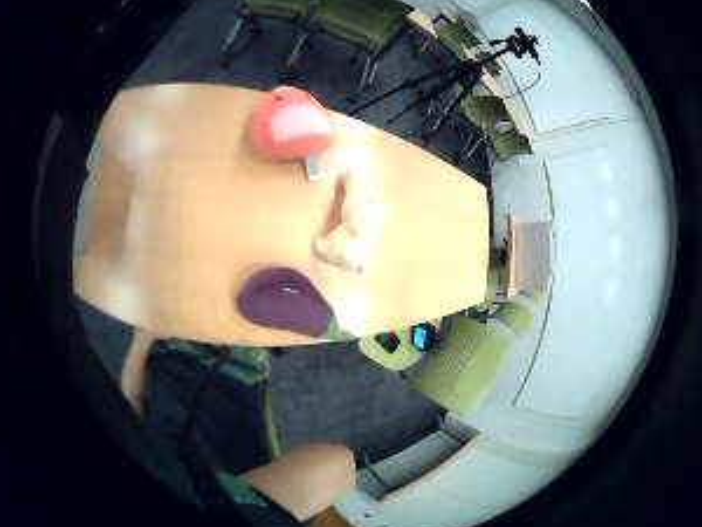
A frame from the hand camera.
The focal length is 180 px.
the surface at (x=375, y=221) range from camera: 265 mm
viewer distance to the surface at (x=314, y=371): 1253 mm
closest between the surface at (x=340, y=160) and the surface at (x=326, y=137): the surface at (x=326, y=137)
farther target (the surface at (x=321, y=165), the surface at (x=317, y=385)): the surface at (x=317, y=385)
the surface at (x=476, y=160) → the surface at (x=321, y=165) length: 2480 mm
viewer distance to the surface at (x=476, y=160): 1728 mm
